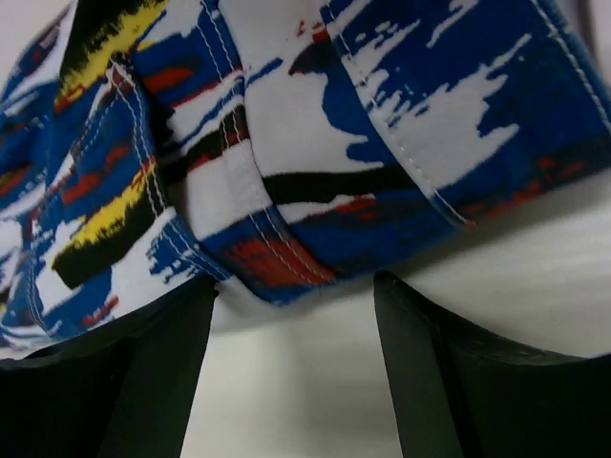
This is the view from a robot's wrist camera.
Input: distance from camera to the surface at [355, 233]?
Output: 10.9 cm
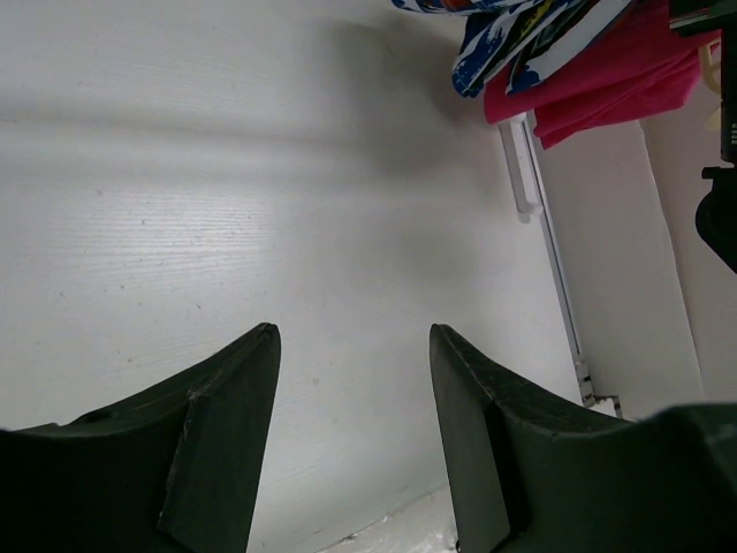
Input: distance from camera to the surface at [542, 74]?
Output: 51.8 cm
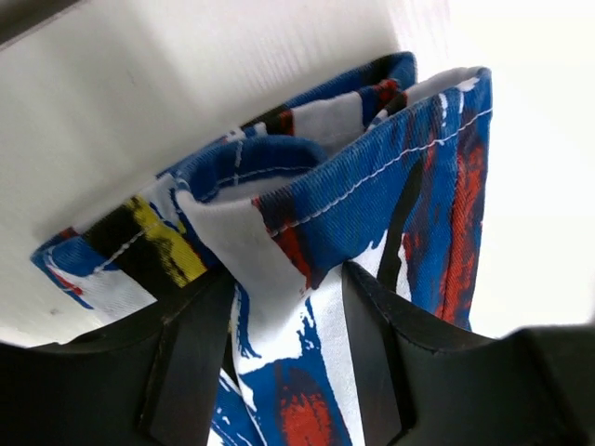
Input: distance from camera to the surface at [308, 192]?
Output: 11.4 cm
